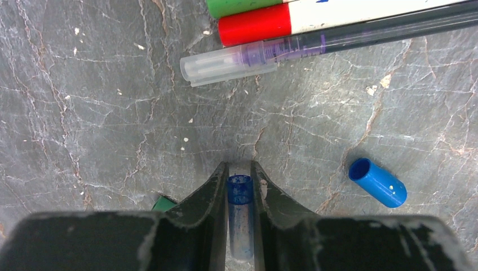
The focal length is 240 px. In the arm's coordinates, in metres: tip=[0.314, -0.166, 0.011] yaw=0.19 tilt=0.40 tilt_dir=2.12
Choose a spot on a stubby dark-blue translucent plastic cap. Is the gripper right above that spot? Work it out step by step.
Stubby dark-blue translucent plastic cap: pixel (239, 195)
Spot straight below the gripper: (240, 164)
Gap right in the picture ≈ 0.005 m
Gap up in the picture ≈ 0.006 m, ignoring height (the point only appears below the landing spot because of the viewpoint)
Picture right, in the arm's axes = (cos(yaw), sin(yaw)) = (cos(0.19), sin(0.19)) = (0.982, 0.189)
Picture up, in the arm's axes = (-sin(yaw), cos(yaw)) = (-0.189, 0.982)
Move = gap right × picture right + gap up × picture up = 0.005 × (0.982, 0.189) + 0.006 × (-0.189, 0.982) = (0.004, 0.007) m
Goal = tip + move = (0.314, -0.166) + (0.004, 0.007) = (0.318, -0.159) m
Length of the move = √(0.004² + 0.007²) = 0.008 m
Lined up (within 0.02 m)? 0.008 < 0.02, so yes
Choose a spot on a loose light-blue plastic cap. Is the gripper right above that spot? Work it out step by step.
Loose light-blue plastic cap: pixel (377, 182)
Spot straight below the gripper: (240, 164)
Gap right in the picture ≈ 0.076 m
Gap up in the picture ≈ 0.004 m
Picture right, in the arm's axes = (cos(yaw), sin(yaw)) = (cos(0.19), sin(0.19)) = (0.982, 0.189)
Picture up, in the arm's axes = (-sin(yaw), cos(yaw)) = (-0.189, 0.982)
Move = gap right × picture right + gap up × picture up = 0.076 × (0.982, 0.189) + 0.004 × (-0.189, 0.982) = (0.074, 0.018) m
Goal = tip + move = (0.314, -0.166) + (0.074, 0.018) = (0.388, -0.148) m
Length of the move = √(0.074² + 0.018²) = 0.076 m
Lined up (within 0.02 m)? 0.076 ≥ 0.02, so no
